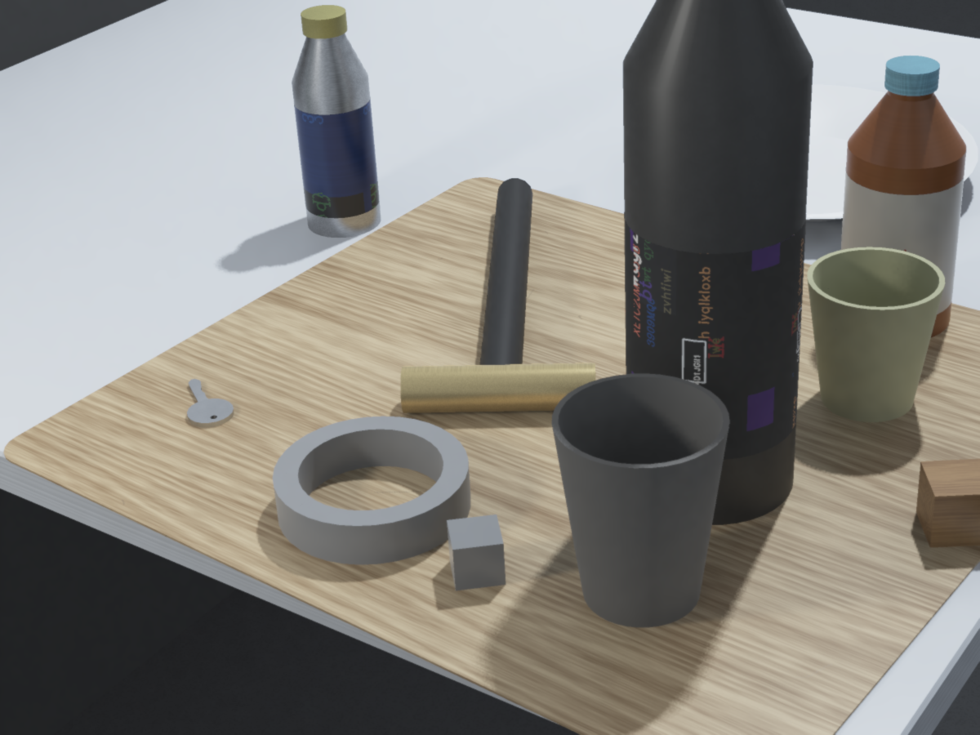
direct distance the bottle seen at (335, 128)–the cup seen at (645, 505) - 47.9 centimeters
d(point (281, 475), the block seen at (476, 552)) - 12.4 centimeters
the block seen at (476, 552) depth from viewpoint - 83.8 centimeters
